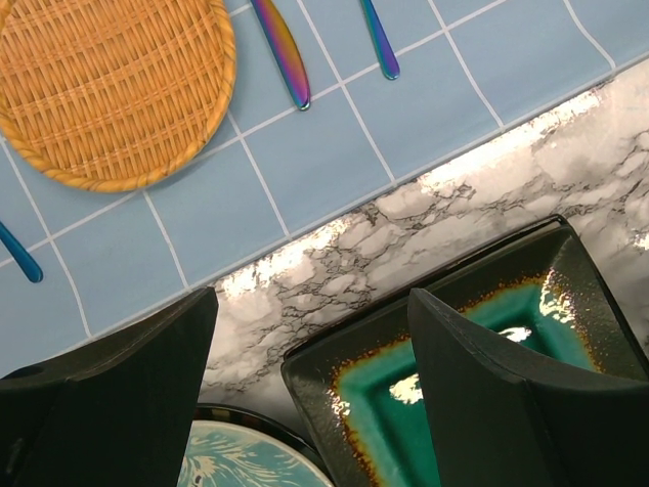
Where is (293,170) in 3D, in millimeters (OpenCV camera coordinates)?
(-22, -52, 288)

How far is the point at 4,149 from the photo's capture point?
303 mm

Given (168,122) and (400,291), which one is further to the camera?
(168,122)

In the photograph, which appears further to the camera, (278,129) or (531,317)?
(278,129)

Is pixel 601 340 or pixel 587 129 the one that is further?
pixel 587 129

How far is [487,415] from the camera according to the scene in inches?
3.04

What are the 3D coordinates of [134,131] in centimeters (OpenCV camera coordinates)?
(-13.5, -8.0, 28.5)

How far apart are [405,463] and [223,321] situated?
15.9cm

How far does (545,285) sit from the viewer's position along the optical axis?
9.92 inches

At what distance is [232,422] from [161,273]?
0.117 meters

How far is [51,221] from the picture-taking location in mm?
301

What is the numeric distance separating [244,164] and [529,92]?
206mm

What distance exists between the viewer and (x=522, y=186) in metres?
0.280

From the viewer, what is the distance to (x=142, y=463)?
0.302 ft

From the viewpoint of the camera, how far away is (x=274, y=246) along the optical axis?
0.287m

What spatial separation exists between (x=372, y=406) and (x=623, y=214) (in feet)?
0.720

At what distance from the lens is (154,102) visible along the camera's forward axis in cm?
28.6

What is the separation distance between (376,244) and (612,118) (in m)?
0.186

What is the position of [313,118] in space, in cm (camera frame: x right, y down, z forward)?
(-0.8, -9.0, 28.8)

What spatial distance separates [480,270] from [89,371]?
0.751 ft

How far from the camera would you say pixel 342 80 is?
11.29 inches
